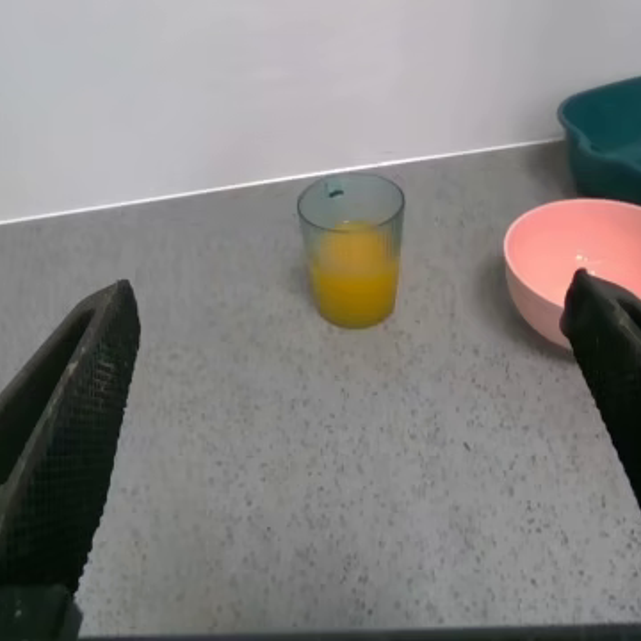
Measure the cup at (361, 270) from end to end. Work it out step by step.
Real size ≈ 13.0 cm
Opposite edges: (346, 173), (370, 326)
Size in pixels = √((370 - 346)² + (326 - 173)²) = 155 px
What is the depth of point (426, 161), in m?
0.690
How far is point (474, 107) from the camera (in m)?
0.658
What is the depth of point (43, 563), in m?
0.079
